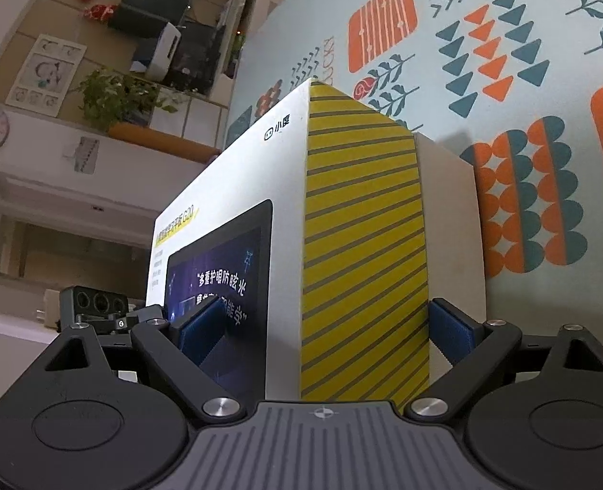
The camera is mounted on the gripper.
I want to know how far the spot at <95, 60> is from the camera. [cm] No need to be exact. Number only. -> 213
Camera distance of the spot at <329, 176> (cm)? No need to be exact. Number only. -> 12
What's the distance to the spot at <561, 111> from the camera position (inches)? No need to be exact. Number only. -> 6
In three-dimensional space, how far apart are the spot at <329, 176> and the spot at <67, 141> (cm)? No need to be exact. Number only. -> 256
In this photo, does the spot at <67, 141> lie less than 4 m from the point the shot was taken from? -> yes
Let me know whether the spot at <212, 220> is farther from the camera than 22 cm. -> no
